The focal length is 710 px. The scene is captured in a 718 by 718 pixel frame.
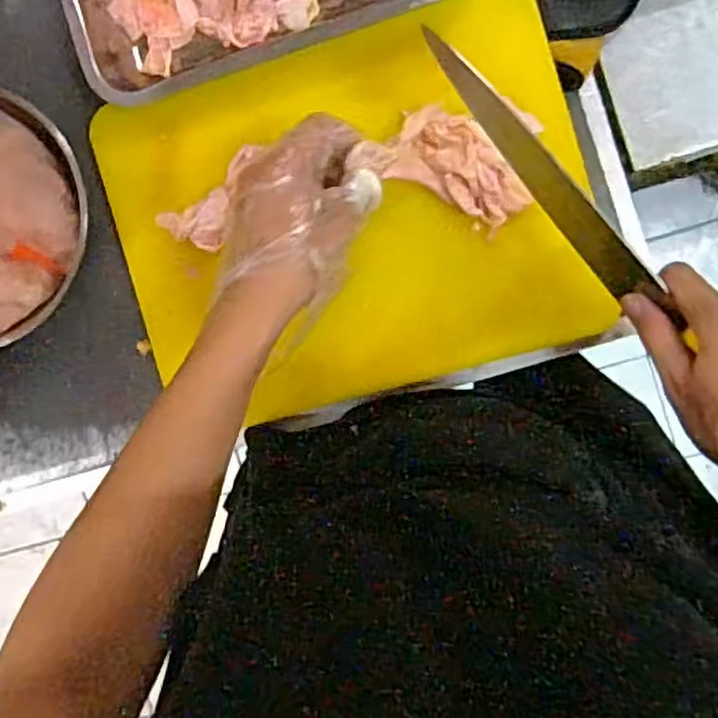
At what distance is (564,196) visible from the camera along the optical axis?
44.2 centimetres

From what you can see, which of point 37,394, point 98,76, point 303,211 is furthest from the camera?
point 37,394

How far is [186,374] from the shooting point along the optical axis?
0.404 metres

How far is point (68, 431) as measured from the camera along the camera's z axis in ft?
1.956

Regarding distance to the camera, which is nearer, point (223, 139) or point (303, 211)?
point (303, 211)

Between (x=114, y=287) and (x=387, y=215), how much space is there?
0.765 ft

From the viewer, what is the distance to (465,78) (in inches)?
16.91

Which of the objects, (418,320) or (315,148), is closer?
(315,148)

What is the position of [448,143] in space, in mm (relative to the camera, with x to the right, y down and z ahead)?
(64, -158, 504)

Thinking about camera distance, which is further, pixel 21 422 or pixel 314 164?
pixel 21 422

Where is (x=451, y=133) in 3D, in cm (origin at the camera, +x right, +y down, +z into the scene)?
(6.7, -16.6, 50.4)

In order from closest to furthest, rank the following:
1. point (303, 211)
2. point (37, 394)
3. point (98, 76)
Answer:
1. point (303, 211)
2. point (98, 76)
3. point (37, 394)

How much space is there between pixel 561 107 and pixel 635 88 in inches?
2.50

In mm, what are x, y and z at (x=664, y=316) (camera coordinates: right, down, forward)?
(180, -28, 430)

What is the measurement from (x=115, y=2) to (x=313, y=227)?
278mm

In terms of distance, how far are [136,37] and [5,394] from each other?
315mm

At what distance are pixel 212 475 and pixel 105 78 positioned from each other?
0.304 meters

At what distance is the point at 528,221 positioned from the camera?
51.3cm

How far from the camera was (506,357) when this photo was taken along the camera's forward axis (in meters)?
0.562

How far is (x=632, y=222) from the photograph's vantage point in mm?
534

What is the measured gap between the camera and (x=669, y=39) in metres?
0.511

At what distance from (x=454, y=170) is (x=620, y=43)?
0.517 ft

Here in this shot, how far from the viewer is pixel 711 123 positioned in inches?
20.63
